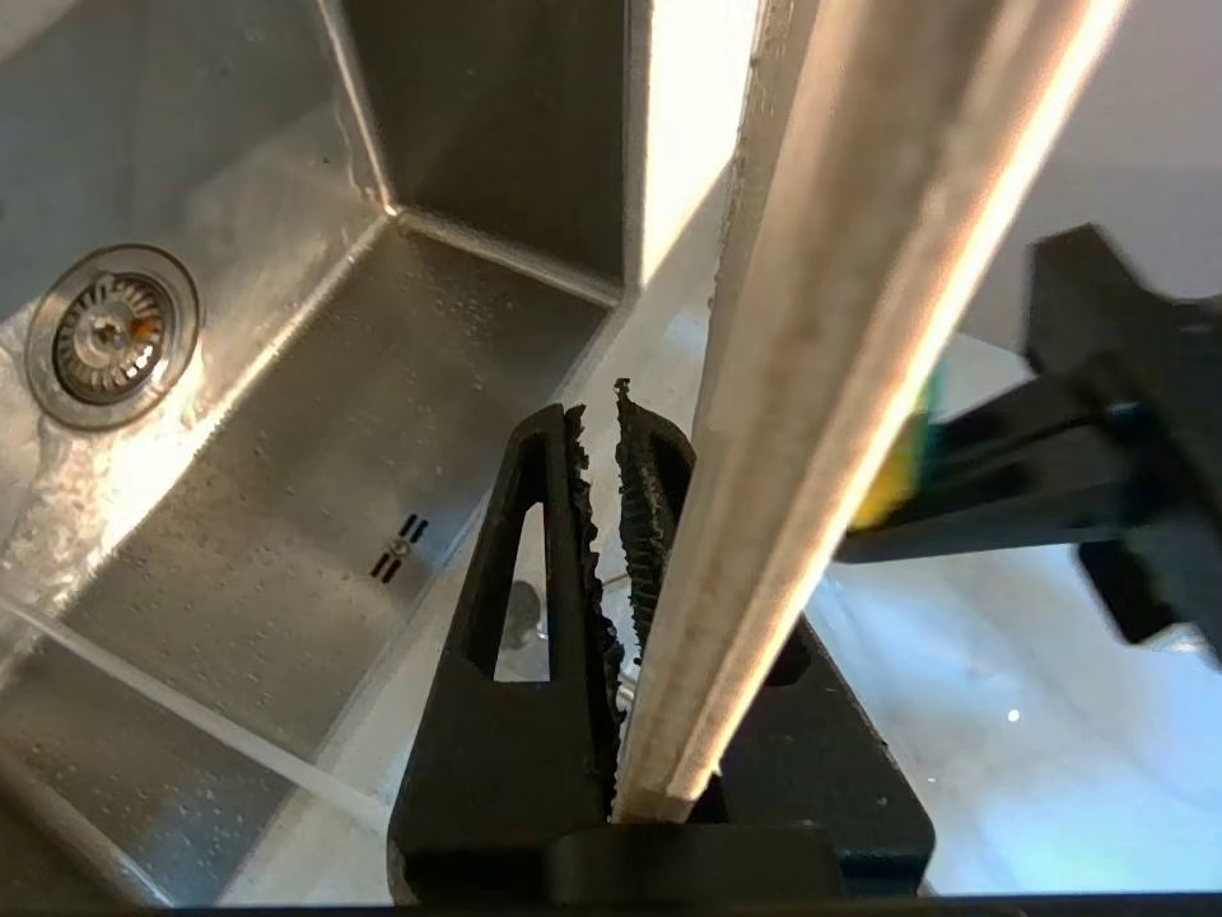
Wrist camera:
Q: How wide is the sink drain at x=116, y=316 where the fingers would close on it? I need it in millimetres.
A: 114 millimetres.
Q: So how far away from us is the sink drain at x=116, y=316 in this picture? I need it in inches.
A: 18.7 inches.
